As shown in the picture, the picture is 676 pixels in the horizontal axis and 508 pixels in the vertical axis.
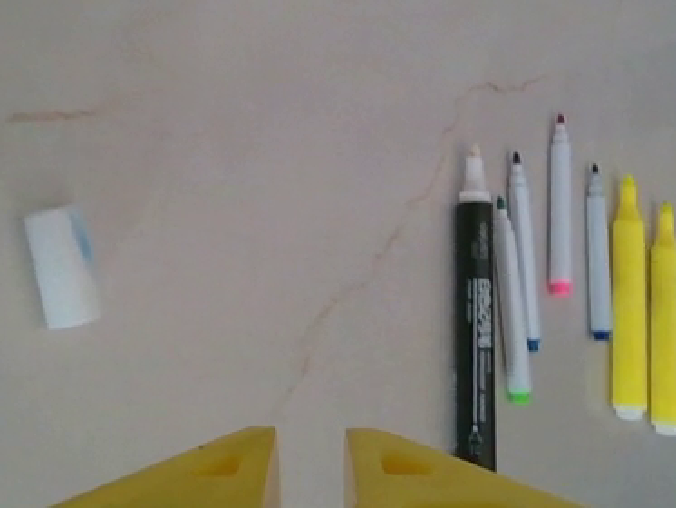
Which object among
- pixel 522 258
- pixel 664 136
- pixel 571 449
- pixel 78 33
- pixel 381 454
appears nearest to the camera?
pixel 381 454

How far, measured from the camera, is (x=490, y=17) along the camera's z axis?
1.067ft

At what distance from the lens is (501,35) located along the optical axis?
0.330 meters

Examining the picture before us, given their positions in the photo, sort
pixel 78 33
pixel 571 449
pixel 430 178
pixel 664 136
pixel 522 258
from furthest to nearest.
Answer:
pixel 664 136
pixel 571 449
pixel 522 258
pixel 430 178
pixel 78 33

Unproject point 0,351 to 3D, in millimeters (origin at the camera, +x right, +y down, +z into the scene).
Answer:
(-87, 25, 182)

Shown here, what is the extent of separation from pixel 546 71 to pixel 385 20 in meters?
0.109

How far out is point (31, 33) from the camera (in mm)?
190

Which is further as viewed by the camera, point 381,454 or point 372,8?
point 372,8

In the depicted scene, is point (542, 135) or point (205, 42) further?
point (542, 135)

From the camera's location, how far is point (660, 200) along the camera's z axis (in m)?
0.413

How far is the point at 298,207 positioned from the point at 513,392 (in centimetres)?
13.0

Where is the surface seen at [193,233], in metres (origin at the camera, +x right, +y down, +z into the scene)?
(-0.045, -0.007, 0.220)

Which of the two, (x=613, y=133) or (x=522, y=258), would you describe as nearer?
(x=522, y=258)

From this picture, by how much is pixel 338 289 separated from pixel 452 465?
17.5cm

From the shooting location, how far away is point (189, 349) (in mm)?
217

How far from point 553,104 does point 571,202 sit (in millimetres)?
49

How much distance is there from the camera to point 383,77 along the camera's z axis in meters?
0.278

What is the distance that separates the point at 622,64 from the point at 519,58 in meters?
0.097

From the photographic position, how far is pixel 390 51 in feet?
0.925

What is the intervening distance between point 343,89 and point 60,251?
0.127 metres

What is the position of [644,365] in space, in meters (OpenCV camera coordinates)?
(0.150, 0.054, 0.364)

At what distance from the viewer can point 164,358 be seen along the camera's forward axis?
211 millimetres

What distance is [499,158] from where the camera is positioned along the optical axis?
1.057 ft
